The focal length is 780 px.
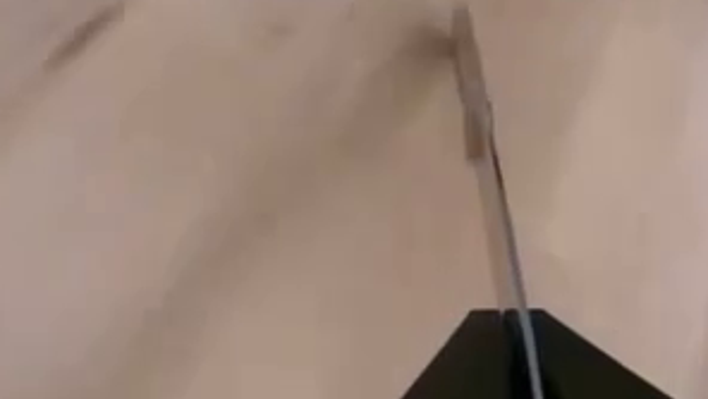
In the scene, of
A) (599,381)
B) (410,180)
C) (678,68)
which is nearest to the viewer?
(599,381)

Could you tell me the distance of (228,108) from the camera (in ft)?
0.67

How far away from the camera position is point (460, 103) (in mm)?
251

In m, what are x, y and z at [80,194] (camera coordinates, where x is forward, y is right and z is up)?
(0.180, -0.060, 0.001)

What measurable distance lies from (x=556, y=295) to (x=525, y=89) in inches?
2.88

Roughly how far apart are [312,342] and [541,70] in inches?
5.45

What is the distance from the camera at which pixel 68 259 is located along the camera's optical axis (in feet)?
0.57

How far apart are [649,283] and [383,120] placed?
0.408 feet

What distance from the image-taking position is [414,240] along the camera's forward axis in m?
0.23

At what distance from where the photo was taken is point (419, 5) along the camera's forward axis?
25.3 cm

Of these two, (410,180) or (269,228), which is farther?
(410,180)

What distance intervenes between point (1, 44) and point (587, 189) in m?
0.19

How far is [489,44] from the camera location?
10.46 inches

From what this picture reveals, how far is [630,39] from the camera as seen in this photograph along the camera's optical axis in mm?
313

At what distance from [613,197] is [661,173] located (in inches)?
1.36

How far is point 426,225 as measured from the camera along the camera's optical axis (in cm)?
23.0

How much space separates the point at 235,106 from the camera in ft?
0.68

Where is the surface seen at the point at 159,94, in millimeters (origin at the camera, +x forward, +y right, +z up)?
(196, -47, 26)

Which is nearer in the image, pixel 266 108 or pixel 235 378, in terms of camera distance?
pixel 235 378

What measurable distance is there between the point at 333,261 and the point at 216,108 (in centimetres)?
5.0

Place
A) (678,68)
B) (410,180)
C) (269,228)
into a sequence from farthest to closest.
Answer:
1. (678,68)
2. (410,180)
3. (269,228)

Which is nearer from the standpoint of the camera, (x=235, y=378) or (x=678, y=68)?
(x=235, y=378)

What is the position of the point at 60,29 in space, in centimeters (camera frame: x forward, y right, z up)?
(18.8, -6.7, 3.9)
